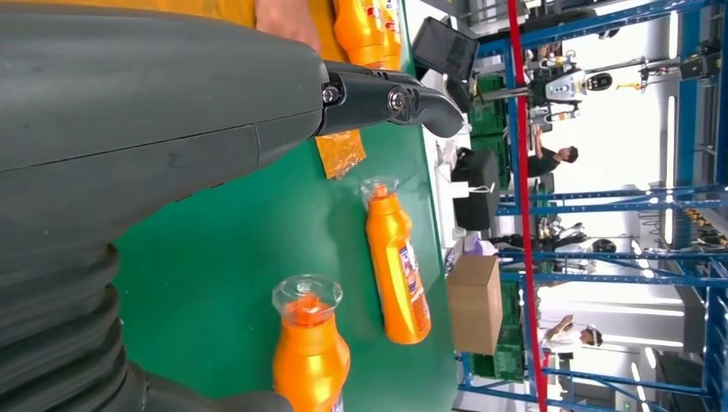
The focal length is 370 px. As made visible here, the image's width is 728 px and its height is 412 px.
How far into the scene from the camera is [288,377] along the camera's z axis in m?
0.40

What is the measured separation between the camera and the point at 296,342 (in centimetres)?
39.8

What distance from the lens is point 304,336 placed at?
1.303ft

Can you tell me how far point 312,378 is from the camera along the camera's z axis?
0.40 meters

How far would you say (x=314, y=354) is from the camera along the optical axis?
1.325 ft
